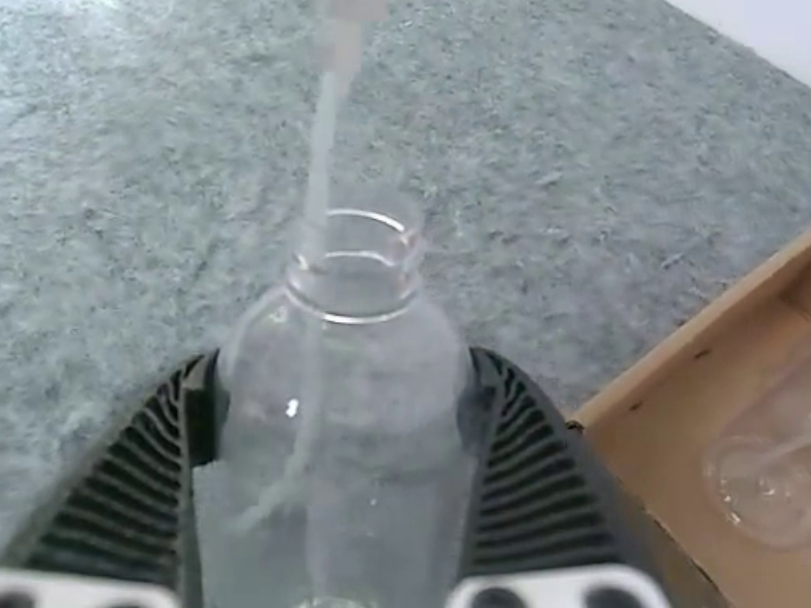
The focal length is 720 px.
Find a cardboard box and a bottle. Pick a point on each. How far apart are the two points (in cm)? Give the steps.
Cardboard box: at (653, 423), depth: about 25.2 cm
Bottle: at (334, 495), depth: about 12.6 cm
Gap in the image plane: about 10.6 cm
Depth gap = 25.2 - 12.6 = 12.6 cm
Total distance = sqrt(gap in the image plane^2 + depth gap^2) = sqrt(10.6^2 + 12.6^2) = 16.5 cm
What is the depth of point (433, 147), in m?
0.32
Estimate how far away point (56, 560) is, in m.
0.08
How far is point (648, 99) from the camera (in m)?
0.35
